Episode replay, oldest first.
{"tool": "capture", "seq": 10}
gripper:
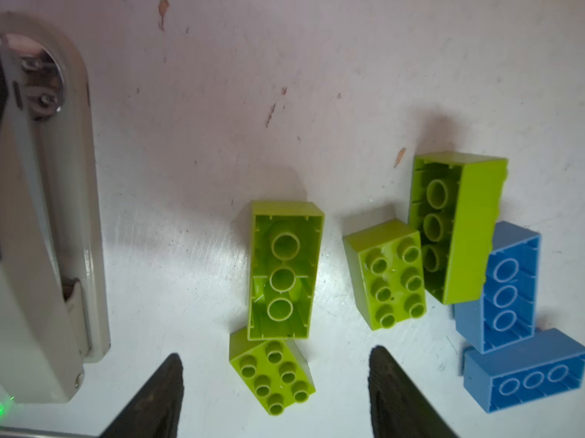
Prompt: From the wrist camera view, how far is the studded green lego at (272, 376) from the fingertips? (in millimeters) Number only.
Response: 58

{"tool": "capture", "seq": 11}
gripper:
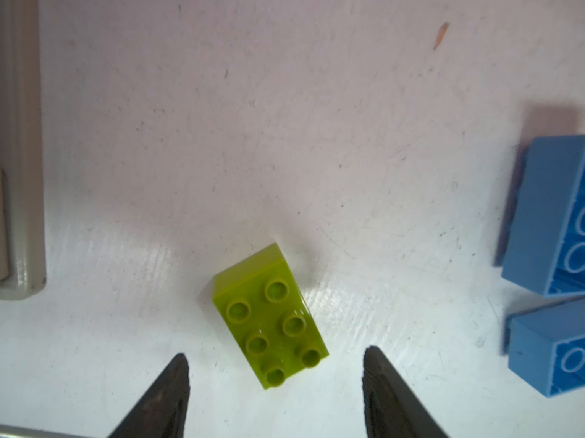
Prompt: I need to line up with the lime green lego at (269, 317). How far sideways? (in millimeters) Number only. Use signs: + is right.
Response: 4

